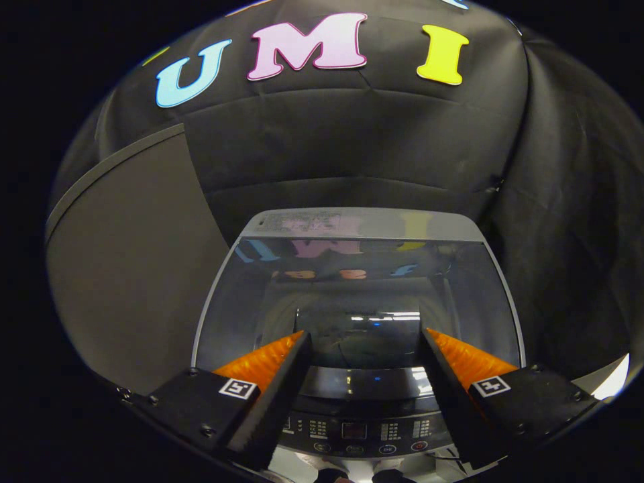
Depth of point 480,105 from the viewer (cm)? 42.8 cm
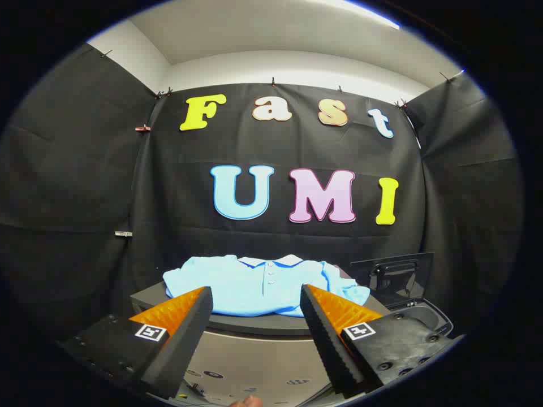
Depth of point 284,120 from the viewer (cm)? 97.4 cm
